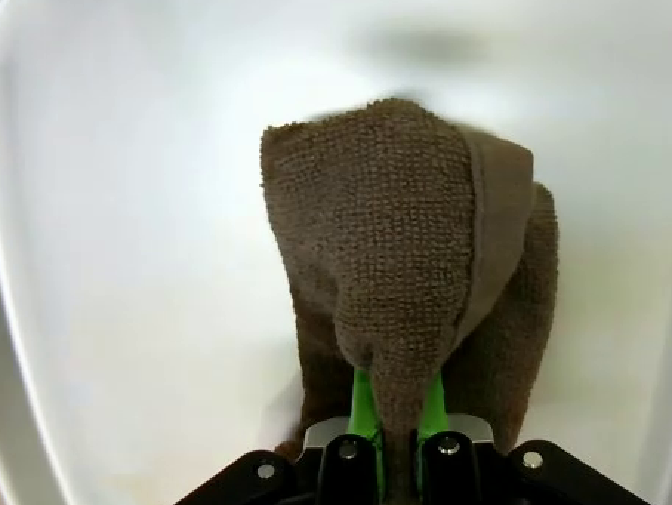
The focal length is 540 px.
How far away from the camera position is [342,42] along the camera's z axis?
0.149 m

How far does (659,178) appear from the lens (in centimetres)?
14.6

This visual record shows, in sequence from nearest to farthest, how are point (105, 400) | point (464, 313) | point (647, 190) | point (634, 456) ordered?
point (464, 313), point (647, 190), point (634, 456), point (105, 400)

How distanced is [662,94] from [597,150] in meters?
0.028

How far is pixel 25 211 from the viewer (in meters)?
0.179

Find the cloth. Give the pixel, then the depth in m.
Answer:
[407, 262], 0.116 m

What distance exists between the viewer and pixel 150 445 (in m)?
0.200

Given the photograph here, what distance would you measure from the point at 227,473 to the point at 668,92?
0.159m

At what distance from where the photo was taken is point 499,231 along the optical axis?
0.392 feet

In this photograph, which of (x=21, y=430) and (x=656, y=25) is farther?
(x=21, y=430)

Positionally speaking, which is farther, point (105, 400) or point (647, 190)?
point (105, 400)

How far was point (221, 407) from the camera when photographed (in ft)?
0.623

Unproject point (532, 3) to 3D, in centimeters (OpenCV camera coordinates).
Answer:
(5.6, -7.2, 13.8)

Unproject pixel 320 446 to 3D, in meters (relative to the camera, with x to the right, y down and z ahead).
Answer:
(-0.004, 0.044, 0.118)

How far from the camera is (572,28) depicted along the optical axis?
0.138 metres

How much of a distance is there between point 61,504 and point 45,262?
0.119m

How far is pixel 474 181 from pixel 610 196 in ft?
0.209

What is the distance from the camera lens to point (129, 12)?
0.508 ft
